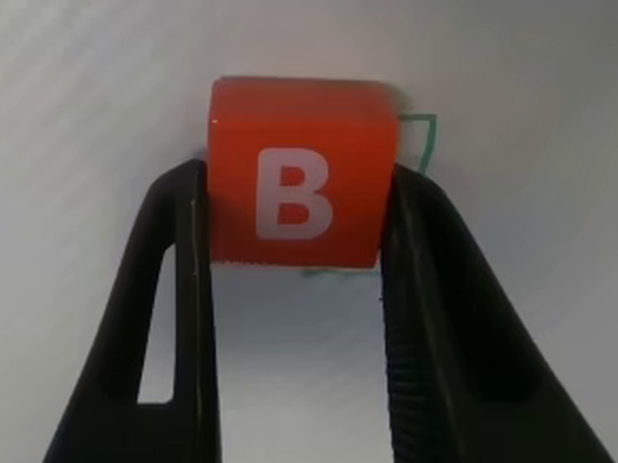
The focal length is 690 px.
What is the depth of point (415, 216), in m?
0.11
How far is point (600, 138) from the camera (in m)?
0.12
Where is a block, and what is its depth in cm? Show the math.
Location: (301, 149)
Opposite edges: (299, 264), (304, 78)
Size in the image = √((304 - 299)² + (264 - 78)²) = 186 px
Real size ≈ 3.3 cm
Distance from the camera = focal length · real size / size in the image = 690 · 3.3 / 186 = 12.2 cm
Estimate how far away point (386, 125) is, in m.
0.11
